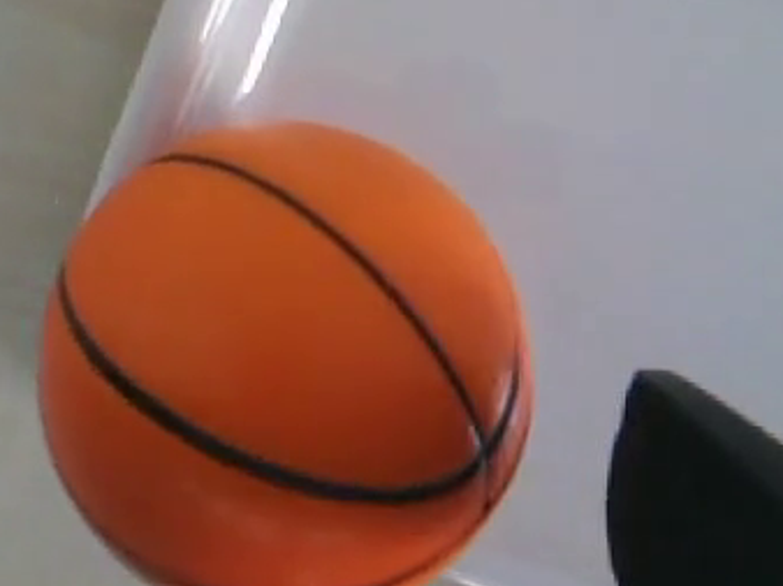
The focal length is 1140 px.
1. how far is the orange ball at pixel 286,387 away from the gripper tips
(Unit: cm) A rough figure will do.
Distance is 1 cm.
